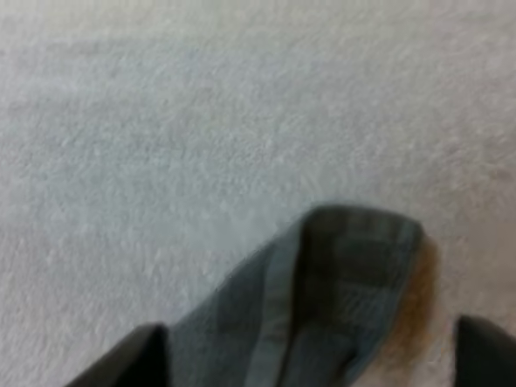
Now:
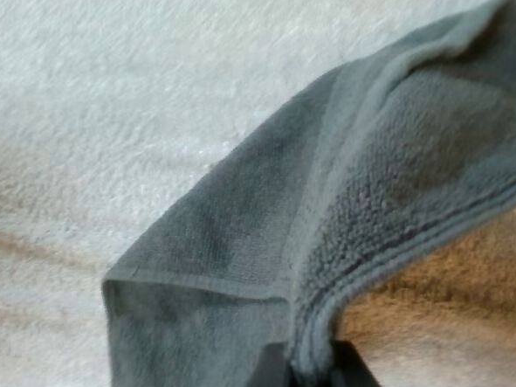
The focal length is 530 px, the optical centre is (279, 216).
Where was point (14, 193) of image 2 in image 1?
out of view
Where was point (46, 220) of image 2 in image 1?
out of view
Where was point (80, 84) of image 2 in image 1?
out of view
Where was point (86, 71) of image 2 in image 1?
out of view
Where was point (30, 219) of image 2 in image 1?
out of view
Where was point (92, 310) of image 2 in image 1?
out of view
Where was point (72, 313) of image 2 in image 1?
out of view
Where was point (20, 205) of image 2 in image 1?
out of view
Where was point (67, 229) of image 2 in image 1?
out of view
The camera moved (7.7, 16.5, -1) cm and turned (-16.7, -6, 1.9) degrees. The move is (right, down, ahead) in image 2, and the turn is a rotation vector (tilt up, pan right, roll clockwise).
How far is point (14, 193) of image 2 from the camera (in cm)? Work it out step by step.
In image 1: out of view, so can't triangulate
Depth ≈ 37.4 cm
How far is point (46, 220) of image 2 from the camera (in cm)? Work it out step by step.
In image 1: out of view, so can't triangulate
Depth ≈ 36.6 cm
